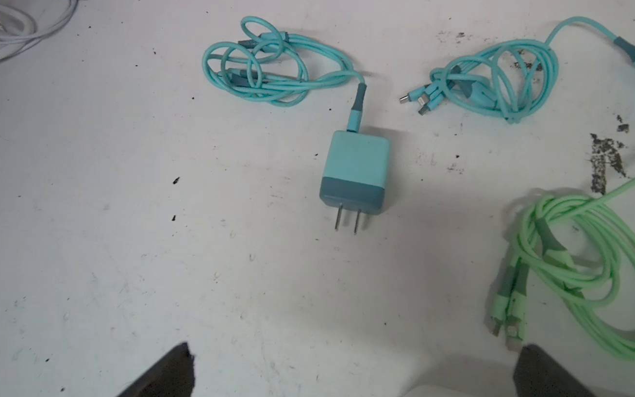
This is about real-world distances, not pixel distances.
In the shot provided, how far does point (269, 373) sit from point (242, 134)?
16.0 centimetres

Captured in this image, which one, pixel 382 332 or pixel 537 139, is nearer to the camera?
pixel 382 332

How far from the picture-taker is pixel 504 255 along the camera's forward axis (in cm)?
20.1

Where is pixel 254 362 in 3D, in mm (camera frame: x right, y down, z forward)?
(-36, 90, 207)

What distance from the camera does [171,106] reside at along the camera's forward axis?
0.29 metres

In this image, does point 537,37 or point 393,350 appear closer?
point 393,350

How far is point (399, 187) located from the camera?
0.753 feet

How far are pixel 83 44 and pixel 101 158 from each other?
13.3cm

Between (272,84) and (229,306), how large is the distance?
0.15m

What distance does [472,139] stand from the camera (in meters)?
0.23

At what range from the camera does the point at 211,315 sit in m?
0.22

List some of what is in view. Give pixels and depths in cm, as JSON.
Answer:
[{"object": "teal plug", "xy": [355, 173], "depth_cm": 20.7}]

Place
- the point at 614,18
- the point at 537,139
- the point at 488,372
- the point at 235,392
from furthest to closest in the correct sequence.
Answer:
the point at 614,18
the point at 537,139
the point at 235,392
the point at 488,372

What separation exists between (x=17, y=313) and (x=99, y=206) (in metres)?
0.07

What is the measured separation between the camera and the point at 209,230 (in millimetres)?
242

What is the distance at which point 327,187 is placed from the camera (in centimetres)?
21.1

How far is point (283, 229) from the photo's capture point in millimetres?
233

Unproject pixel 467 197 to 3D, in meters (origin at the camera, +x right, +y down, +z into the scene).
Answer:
(0.106, -0.001, 0.218)
